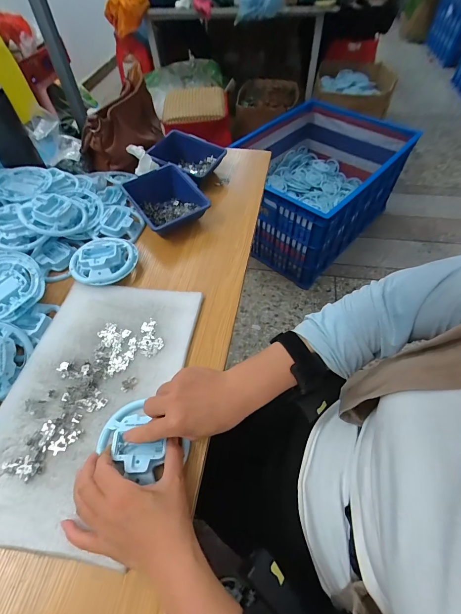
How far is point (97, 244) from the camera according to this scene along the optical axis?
511 millimetres

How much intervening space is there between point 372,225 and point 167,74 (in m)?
1.378

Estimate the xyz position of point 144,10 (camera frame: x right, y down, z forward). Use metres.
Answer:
(-0.397, -1.367, 1.390)

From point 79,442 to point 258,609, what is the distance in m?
0.245

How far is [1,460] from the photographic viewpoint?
0.347 metres

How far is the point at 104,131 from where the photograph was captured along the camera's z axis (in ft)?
1.907

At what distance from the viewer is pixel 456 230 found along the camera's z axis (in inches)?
59.18

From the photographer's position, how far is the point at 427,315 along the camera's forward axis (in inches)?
11.09

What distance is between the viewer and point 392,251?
1450 mm

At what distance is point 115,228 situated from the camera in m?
0.551

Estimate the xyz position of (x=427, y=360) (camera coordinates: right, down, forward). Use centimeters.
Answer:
(16.0, 4.3, 24.6)

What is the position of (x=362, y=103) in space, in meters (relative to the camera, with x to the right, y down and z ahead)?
(0.689, -1.062, 1.572)

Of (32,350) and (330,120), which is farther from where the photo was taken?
(330,120)

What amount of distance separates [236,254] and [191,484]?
36.6 cm

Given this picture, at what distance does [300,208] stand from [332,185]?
597mm

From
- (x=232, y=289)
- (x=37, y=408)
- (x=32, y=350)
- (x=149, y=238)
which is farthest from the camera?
(x=149, y=238)

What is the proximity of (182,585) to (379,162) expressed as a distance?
1.707 meters

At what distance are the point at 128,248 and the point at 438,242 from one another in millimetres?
1546

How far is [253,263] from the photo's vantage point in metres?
1.447

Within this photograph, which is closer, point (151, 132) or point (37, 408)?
point (37, 408)

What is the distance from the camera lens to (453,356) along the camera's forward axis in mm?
225

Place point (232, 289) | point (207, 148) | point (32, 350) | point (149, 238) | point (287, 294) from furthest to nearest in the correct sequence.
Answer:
point (287, 294) > point (207, 148) > point (149, 238) > point (232, 289) > point (32, 350)

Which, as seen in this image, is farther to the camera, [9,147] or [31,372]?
[9,147]
